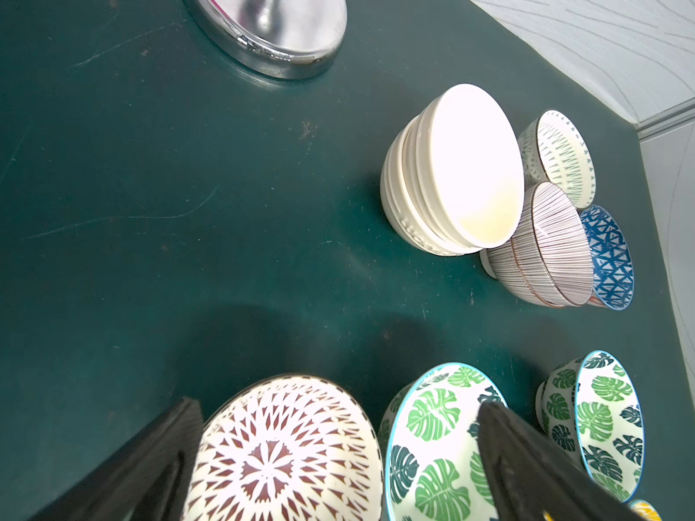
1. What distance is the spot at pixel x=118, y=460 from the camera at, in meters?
0.07 meters.
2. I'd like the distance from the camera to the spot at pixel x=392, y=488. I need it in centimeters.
22 centimeters.
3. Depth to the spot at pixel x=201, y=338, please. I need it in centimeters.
19 centimeters.
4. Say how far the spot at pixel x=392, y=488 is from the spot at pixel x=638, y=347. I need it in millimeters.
458 millimeters.
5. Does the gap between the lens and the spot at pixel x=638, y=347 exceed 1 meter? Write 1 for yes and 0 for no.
0
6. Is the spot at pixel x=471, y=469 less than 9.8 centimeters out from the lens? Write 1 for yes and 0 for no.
0
